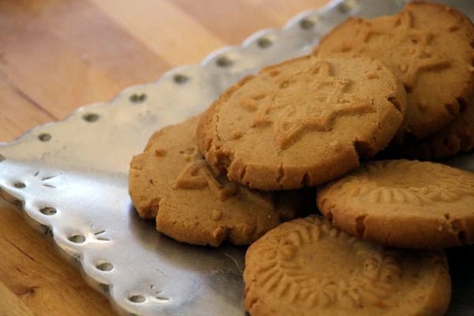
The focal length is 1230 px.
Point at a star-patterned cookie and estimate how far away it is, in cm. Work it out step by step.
Position in the image: (302, 121)
Edge pixels: (200, 149), (404, 92)
Apparent size = √((404 - 200)² + (149 - 92)²) = 212 px
True size ≈ 6.9 cm
Depth = focal length · true size / apparent size = 1230 · 6.9 / 212 = 40.0 cm
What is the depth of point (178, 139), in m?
0.434
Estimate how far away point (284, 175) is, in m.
0.390
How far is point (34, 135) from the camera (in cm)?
46.3
